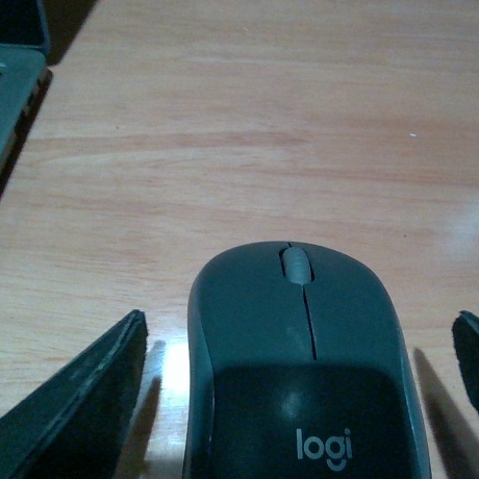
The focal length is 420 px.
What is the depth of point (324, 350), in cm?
9.5
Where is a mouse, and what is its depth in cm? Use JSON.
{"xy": [302, 387], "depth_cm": 8.9}
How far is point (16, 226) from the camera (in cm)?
14.6
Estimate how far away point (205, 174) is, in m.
0.171
